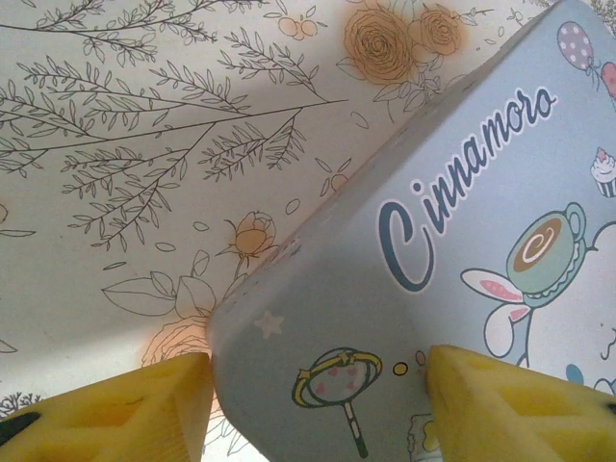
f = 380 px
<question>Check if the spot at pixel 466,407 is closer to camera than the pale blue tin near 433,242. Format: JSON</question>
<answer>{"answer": true}</answer>
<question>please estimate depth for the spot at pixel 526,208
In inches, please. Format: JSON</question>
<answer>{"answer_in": 4.4}</answer>
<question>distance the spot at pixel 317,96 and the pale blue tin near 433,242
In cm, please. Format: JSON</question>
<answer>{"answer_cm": 10.5}</answer>
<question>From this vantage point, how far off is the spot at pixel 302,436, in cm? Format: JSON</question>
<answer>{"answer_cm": 8.6}</answer>
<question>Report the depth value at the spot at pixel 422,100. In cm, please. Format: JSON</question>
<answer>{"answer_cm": 19.5}</answer>
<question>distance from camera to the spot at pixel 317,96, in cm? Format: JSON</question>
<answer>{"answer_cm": 17.5}</answer>
